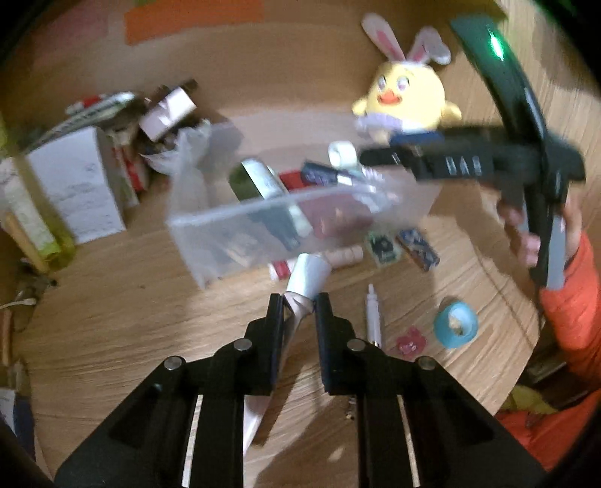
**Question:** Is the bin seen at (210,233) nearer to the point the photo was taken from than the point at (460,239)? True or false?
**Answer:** True

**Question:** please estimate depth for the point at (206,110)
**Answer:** ~30.2 centimeters

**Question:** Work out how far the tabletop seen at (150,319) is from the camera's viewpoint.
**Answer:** ~15.6 centimeters

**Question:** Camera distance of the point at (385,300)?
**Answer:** ~18.5 centimeters

